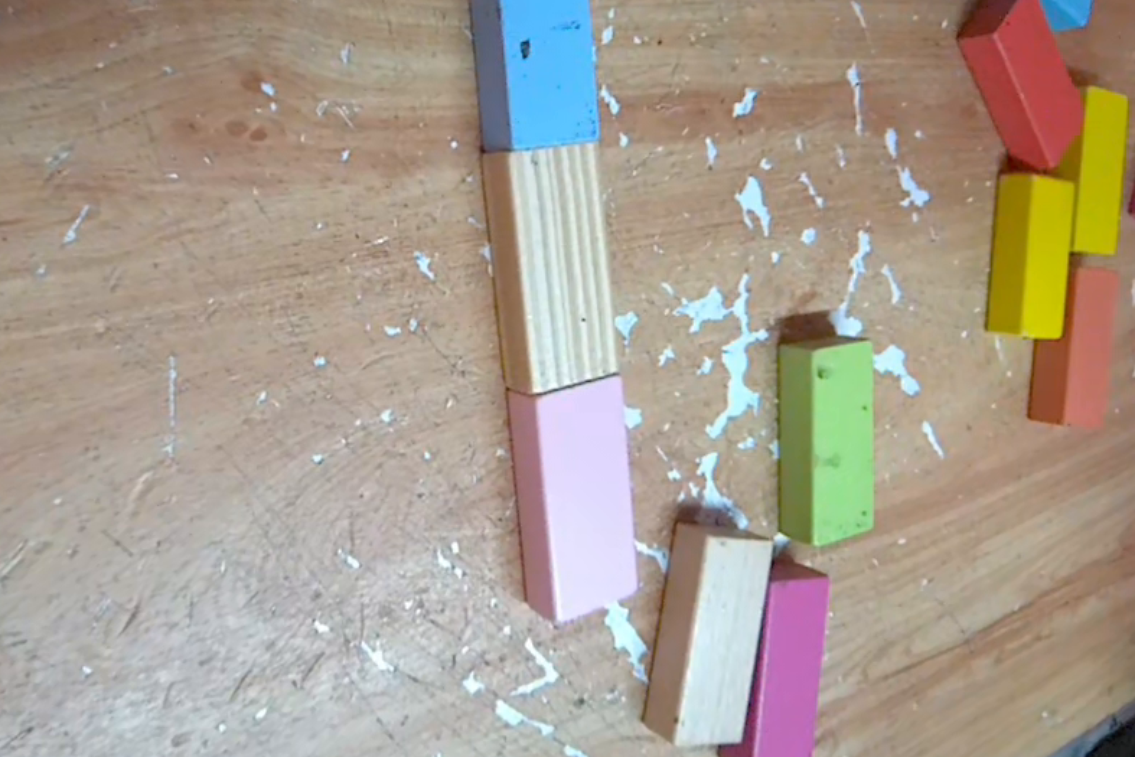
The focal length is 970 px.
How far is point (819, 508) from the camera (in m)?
0.31
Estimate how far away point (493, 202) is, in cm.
25.4
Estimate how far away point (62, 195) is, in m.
0.21
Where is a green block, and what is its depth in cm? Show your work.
Position in the image: (824, 371)
Edge pixels: (827, 342), (827, 544)
Size in pixels = 544 - 342 = 202 px
Real size ~ 6.2 cm
Depth = focal length * real size / size in pixels = 970 * 6.2 / 202 = 29.8 cm
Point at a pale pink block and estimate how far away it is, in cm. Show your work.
Position in the image: (564, 424)
Edge pixels: (565, 389), (582, 614)
Size in pixels = sqrt((582 - 565)**2 + (614 - 389)**2) = 226 px
Real size ~ 5.9 cm
Depth = focal length * real size / size in pixels = 970 * 5.9 / 226 = 25.3 cm
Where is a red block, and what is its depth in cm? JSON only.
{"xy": [1016, 64], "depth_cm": 34.9}
